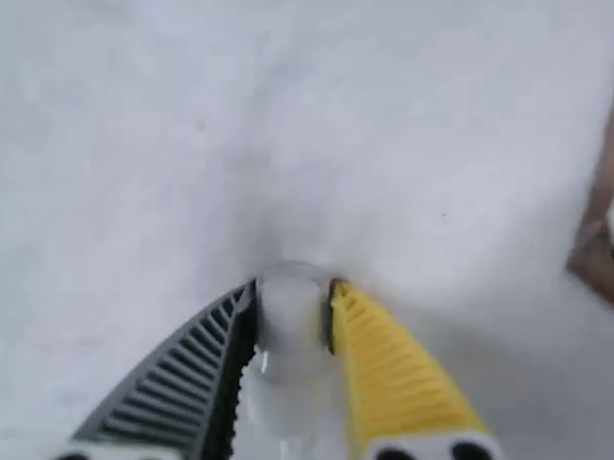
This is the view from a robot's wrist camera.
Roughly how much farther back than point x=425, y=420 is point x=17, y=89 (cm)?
3 centimeters.
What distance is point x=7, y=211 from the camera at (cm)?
13 centimeters.
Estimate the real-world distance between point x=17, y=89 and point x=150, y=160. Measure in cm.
4 centimeters.
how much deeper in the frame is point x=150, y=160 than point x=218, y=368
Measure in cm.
2 centimeters.
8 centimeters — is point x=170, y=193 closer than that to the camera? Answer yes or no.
No.
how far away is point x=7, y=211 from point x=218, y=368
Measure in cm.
9 centimeters.
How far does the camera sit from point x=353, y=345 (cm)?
10 centimeters.
